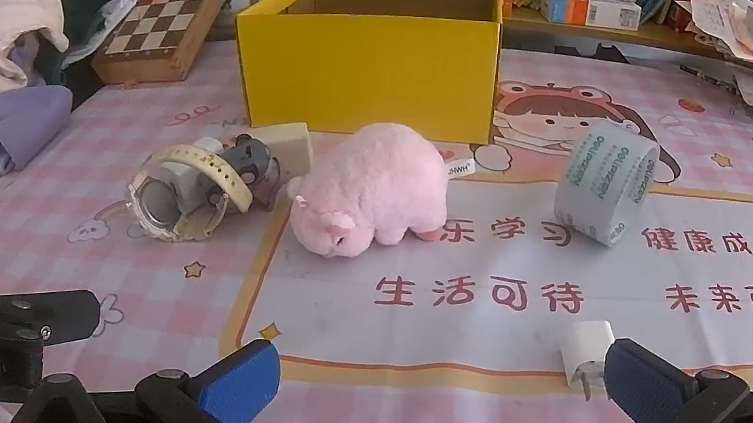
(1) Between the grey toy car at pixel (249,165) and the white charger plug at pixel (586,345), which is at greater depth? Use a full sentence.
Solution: Of the grey toy car at pixel (249,165) and the white charger plug at pixel (586,345), the one with the larger depth is the grey toy car.
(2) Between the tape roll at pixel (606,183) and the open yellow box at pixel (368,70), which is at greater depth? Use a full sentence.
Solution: Of the tape roll at pixel (606,183) and the open yellow box at pixel (368,70), the one with the larger depth is the open yellow box.
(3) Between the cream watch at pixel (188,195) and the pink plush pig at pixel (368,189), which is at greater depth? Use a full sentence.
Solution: Of the cream watch at pixel (188,195) and the pink plush pig at pixel (368,189), the one with the larger depth is the cream watch.
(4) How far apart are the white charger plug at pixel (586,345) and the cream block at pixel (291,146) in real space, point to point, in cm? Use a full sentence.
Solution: Measured point to point, the white charger plug at pixel (586,345) and the cream block at pixel (291,146) are 26.7 centimetres apart.
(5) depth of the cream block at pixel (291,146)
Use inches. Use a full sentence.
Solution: Measured from the camera, the cream block at pixel (291,146) is 15.3 inches away.
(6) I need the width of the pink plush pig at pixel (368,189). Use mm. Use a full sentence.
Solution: Width-wise, the pink plush pig at pixel (368,189) comes in at 73 millimetres.
